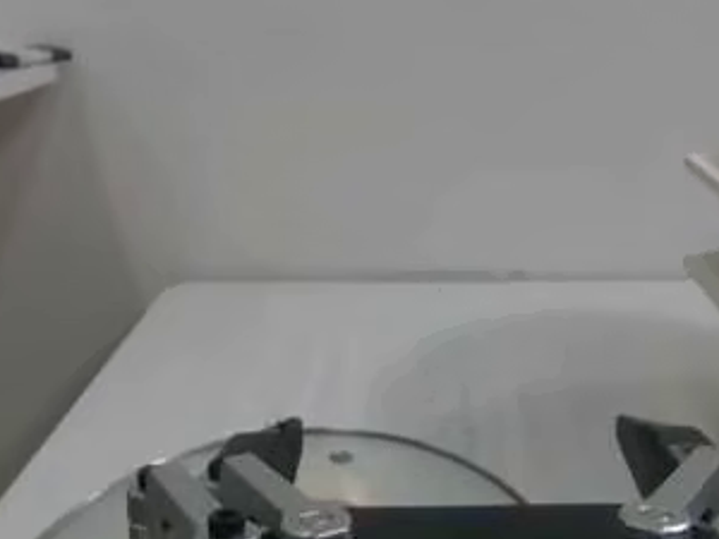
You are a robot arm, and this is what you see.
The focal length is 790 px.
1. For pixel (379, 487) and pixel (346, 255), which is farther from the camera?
Pixel (346, 255).
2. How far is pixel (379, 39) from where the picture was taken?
69.2 centimeters.
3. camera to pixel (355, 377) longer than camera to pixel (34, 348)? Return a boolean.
False
